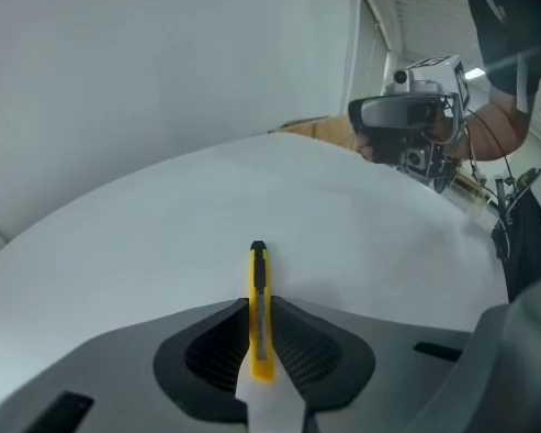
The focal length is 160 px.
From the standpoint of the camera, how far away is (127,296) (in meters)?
0.105

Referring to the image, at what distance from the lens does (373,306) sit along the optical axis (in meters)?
0.119

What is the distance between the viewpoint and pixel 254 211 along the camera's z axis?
7.84 inches

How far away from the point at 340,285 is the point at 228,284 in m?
0.095

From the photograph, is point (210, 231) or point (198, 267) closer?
point (198, 267)

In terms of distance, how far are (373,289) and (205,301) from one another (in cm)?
14.3

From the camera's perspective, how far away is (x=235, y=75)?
44.4cm

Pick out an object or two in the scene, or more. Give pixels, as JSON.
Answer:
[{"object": "slim yellow plastic utility knife", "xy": [258, 271]}]

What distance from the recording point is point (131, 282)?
0.114 metres

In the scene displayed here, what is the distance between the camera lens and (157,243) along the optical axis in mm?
151

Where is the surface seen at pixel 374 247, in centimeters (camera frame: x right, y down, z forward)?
(11.4, 3.4, 16.6)

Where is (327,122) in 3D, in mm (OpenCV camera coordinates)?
(391, -622, 1006)

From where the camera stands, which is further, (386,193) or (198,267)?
(386,193)

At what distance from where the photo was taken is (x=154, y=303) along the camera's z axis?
0.348ft

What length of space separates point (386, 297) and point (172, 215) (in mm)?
243

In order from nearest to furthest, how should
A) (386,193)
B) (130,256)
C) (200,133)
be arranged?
(130,256), (386,193), (200,133)

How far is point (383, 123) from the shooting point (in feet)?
0.429

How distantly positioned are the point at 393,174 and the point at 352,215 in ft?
0.705
